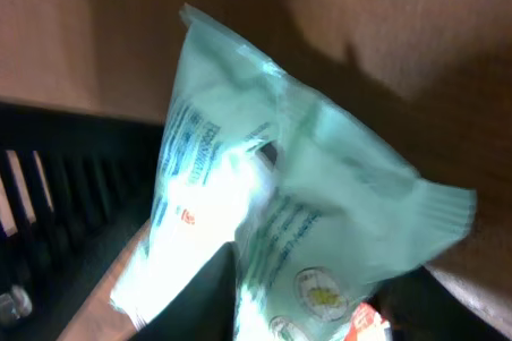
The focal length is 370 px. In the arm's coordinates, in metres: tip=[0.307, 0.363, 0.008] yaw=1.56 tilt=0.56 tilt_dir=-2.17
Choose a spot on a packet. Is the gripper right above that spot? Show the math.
Packet: at (282, 180)
Where the gripper would land: (299, 270)
Error right in the picture: about -0.002 m
Error up in the picture: about 0.024 m
Picture right, in the arm's axes = (cos(yaw), sin(yaw)) = (cos(1.56), sin(1.56)) = (0.011, 1.000)
Picture up, in the arm's axes = (-sin(yaw), cos(yaw)) = (-1.000, 0.011)
Move = error right * picture right + error up * picture up = -0.002 * (0.011, 1.000) + 0.024 * (-1.000, 0.011) = (-0.024, -0.002) m
New position = tip + move = (0.307, 0.363) + (-0.024, -0.002) = (0.283, 0.361) m
Length of the move = sqrt((-0.024)^2 + (-0.002)^2) = 0.024 m
Lined up (within 0.02 m)? 0.024 >= 0.02, so no
